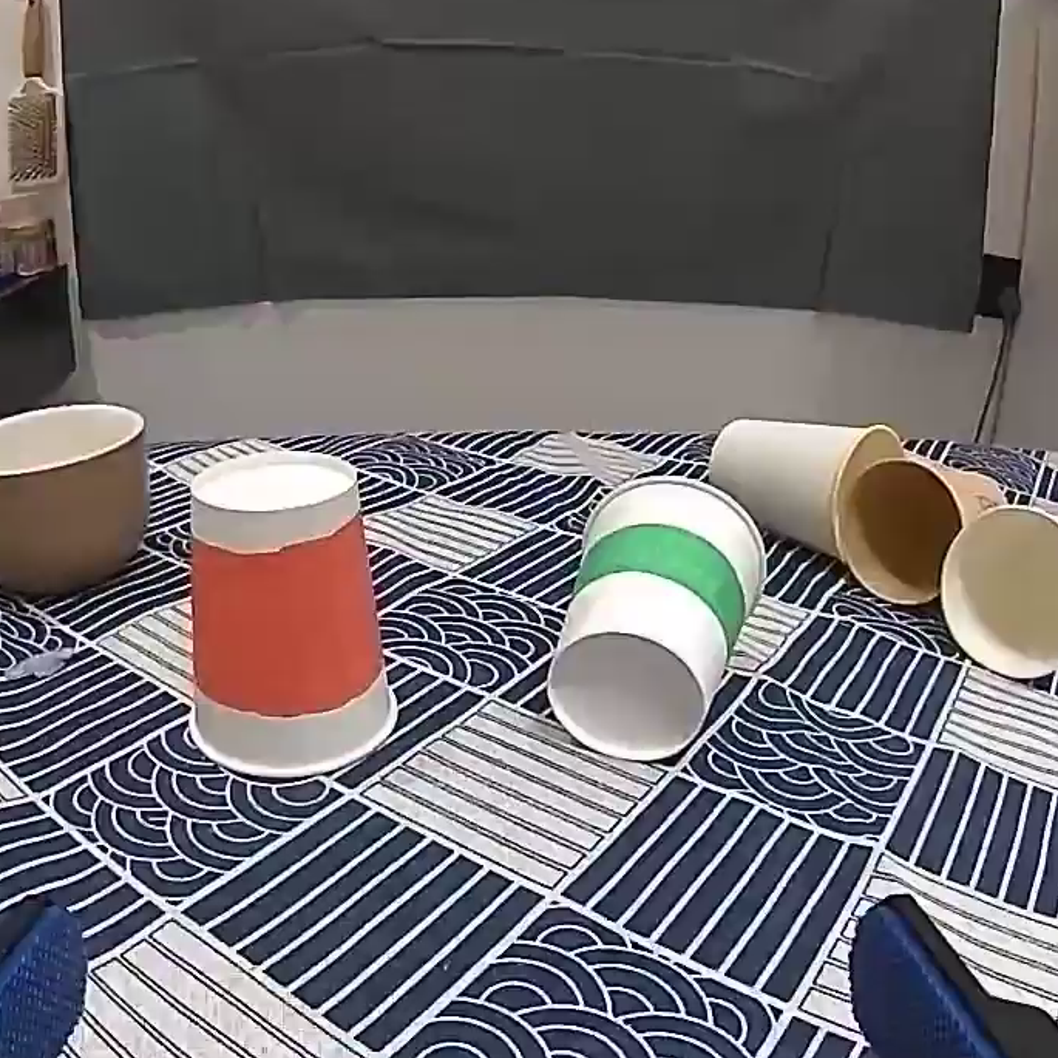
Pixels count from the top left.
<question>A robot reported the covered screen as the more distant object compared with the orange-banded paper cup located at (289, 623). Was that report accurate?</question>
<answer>yes</answer>
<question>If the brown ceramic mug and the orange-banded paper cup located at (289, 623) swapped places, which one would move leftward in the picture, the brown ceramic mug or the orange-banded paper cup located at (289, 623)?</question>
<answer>the orange-banded paper cup</answer>
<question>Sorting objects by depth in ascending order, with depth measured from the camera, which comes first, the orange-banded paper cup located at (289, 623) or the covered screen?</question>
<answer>the orange-banded paper cup</answer>
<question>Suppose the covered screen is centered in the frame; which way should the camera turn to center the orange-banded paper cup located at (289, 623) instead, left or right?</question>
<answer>left</answer>
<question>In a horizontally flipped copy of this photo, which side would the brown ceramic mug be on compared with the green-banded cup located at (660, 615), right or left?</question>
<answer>right</answer>
